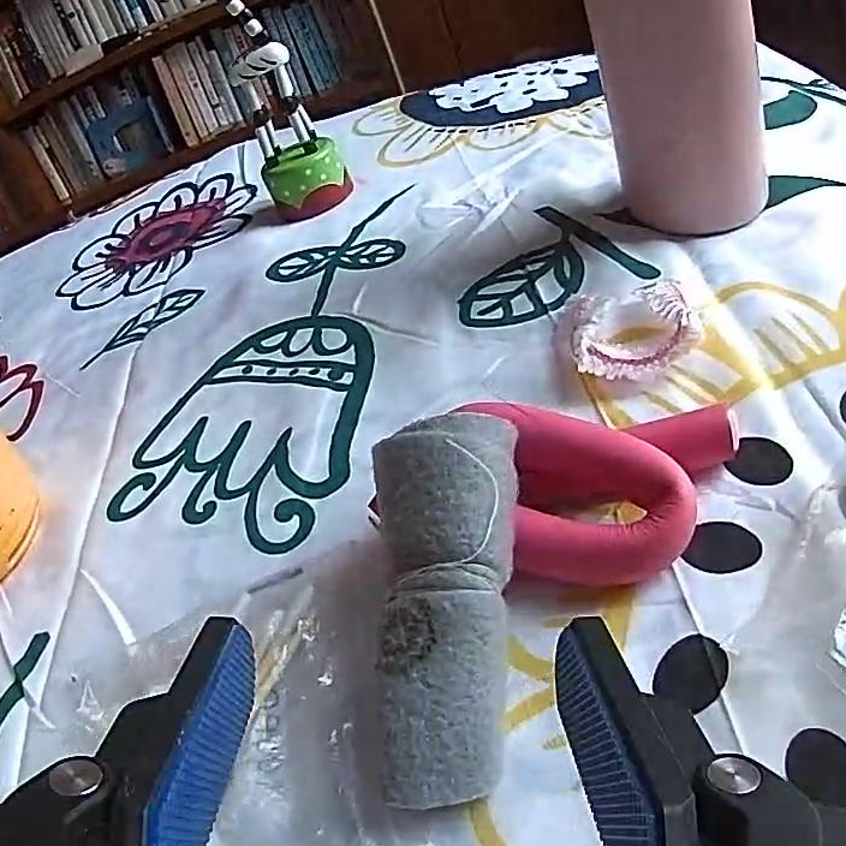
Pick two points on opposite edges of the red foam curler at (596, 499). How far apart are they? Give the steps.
Real size ≈ 3.9 cm
Opposite edges: (595, 589), (597, 423)
Apparent size = √((597 − 595)² + (589 − 423)²) = 166 px
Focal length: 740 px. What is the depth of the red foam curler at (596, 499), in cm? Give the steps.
Distance = focal length × real size ÷ apparent size = 740 × 3.9 ÷ 166 = 17.4 cm
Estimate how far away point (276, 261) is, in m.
0.354
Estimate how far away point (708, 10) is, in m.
0.209
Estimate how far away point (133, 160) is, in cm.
142.2
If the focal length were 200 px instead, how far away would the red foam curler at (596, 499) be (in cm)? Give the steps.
Distance = focal length × real size ÷ apparent size = 200 × 3.9 ÷ 166 = 4.7 cm
